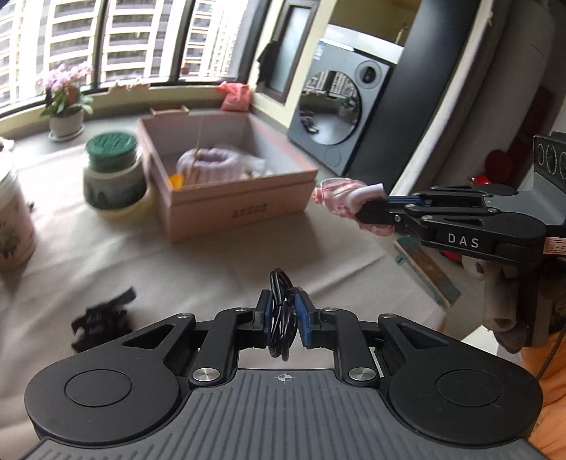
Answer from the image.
what is distance of the black hair clip located at (x=101, y=318) to the camera
Roughly is fine. Reply in plain English. -> I'd say 17cm.
Can you tell how far the spot at pixel (x=343, y=134) is from the camera? Roughly is fine. Reply in plain English. -> I'd say 154cm.
Estimate how far the tabletop located at (x=198, y=262) lies from the spot at pixel (x=163, y=224) in the physical scene. Roughly is fine. Reply in plain English. -> I'd say 6cm.
Could you figure out which of the spot at pixel (x=335, y=42) and the tabletop located at (x=198, y=262) is farther away? Reply in plain English. -> That's the spot at pixel (x=335, y=42).
between the spot at pixel (x=420, y=257) and the spot at pixel (x=198, y=297) which is further from camera
Reply in plain English. -> The farther one is the spot at pixel (x=420, y=257).
